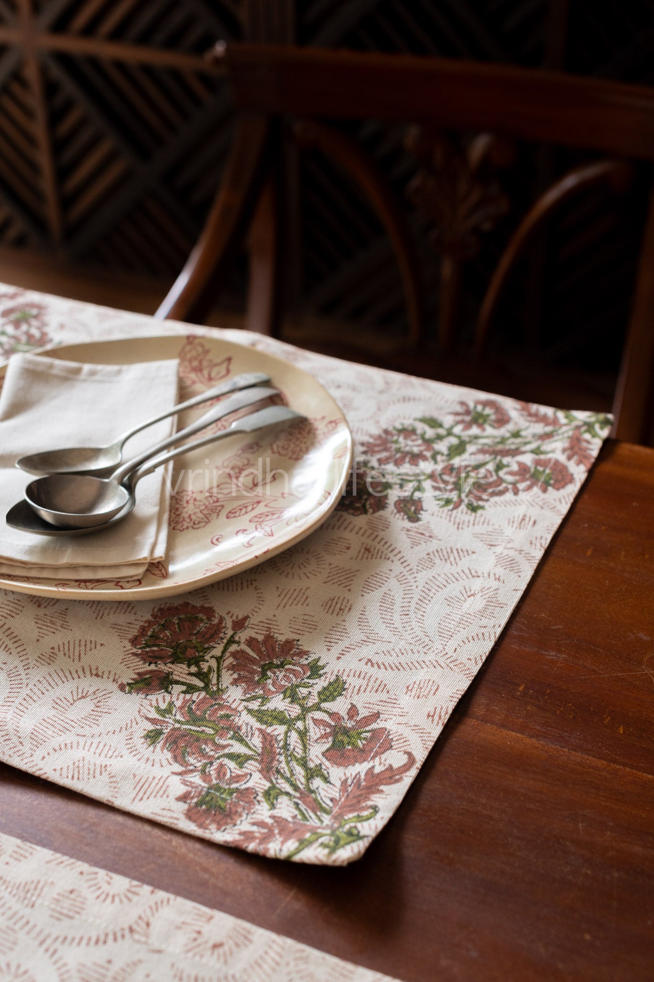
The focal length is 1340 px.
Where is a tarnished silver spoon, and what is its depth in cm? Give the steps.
Pixel: (115, 494)
Endpoints: (12, 527), (294, 411)
Apparent size = √((294 − 12)² + (527 − 411)²) = 305 px
Physical size ≈ 16.9 cm
Depth = focal length × physical size ÷ apparent size = 1340 × 16.9 ÷ 305 = 74.2 cm
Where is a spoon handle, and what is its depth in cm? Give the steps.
Pixel: (214, 437)
Endpoints: (132, 476), (292, 409)
Apparent size = √((292 − 132)² + (476 − 409)²) = 173 px
Physical size ≈ 10.6 cm
Depth = focal length × physical size ÷ apparent size = 1340 × 10.6 ÷ 173 = 82.1 cm
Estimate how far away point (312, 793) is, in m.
0.629
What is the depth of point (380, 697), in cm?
67.5
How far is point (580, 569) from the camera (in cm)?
76.5
